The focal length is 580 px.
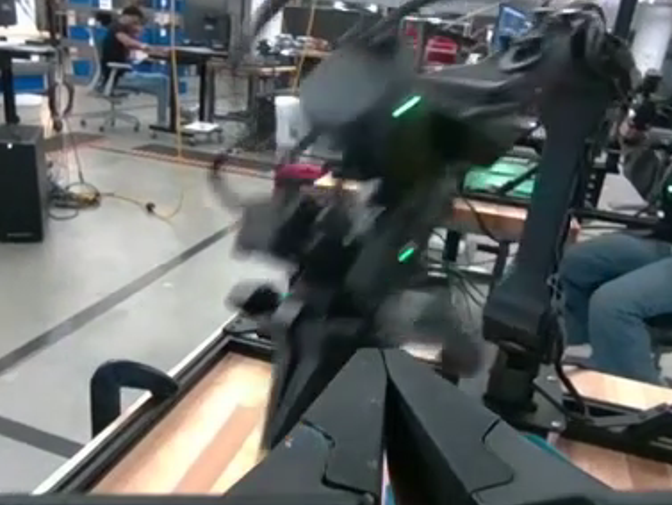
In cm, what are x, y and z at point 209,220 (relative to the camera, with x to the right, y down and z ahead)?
(-89.9, -22.4, 410.9)

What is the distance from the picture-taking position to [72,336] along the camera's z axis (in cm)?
245.1

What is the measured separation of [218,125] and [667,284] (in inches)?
194.99

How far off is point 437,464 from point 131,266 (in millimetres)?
3362

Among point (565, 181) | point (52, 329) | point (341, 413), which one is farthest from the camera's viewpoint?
point (52, 329)

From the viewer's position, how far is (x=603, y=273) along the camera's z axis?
174.1cm

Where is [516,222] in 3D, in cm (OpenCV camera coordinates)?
(50.8, -8.4, 163.9)

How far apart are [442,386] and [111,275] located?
3247 mm

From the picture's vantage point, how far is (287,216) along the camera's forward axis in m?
0.302

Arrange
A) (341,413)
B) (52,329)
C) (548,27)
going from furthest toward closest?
(52,329), (548,27), (341,413)

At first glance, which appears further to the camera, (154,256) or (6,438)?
(154,256)

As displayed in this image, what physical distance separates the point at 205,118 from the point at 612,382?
5574mm

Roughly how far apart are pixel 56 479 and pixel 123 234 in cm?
335.0

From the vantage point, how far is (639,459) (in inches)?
25.42

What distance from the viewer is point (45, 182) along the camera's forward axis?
3.474m

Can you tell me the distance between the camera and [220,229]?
13.021 feet

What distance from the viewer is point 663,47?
436.7cm

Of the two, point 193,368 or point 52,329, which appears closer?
point 193,368

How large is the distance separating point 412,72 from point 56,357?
7.671 ft

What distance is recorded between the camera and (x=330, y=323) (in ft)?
1.055

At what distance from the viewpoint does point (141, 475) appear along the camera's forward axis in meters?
0.544

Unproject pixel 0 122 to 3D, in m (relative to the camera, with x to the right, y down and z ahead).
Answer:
(-2.269, -0.879, 3.900)

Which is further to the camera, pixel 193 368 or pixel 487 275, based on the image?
pixel 487 275
